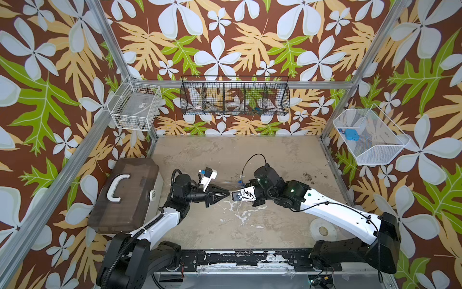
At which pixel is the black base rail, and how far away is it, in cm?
(197, 260), 76.0 cm
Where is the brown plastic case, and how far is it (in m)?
(129, 185), 0.778 m
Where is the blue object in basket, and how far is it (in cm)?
(350, 134), 87.1 cm
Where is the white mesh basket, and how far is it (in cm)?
(373, 138), 82.3 cm
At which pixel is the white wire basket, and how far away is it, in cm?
(135, 106), 87.2 cm
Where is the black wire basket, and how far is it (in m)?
(203, 95), 0.988 m
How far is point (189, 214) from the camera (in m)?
0.887
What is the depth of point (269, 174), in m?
0.548
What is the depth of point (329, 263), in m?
0.626
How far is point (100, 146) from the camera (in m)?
0.748
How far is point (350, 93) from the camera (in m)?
0.983
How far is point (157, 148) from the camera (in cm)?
118.4
